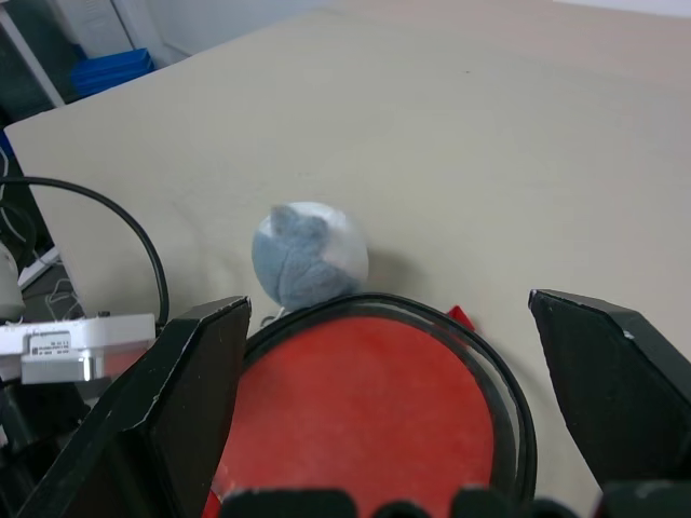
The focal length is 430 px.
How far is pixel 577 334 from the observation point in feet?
0.27

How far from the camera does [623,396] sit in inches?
2.71

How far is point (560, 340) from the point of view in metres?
0.09

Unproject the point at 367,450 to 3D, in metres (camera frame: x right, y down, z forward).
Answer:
(0.014, 0.100, 0.221)

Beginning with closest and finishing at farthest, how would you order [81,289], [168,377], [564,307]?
[168,377] < [564,307] < [81,289]

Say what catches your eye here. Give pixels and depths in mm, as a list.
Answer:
- table tennis paddle (362,416): 233 mm

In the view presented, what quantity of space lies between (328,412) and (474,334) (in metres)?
0.10

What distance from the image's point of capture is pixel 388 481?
0.21 m

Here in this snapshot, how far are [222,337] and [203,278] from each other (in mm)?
254

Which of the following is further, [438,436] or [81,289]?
[81,289]

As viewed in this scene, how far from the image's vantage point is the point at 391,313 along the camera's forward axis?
0.27 m

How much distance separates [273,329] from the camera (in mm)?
269

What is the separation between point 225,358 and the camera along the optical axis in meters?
0.08

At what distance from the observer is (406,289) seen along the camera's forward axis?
290 mm

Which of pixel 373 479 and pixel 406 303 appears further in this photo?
pixel 406 303

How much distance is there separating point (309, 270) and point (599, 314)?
0.648 feet

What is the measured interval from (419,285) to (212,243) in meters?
0.17

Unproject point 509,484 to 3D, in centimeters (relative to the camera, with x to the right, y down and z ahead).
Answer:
(7.9, 10.6, 19.8)
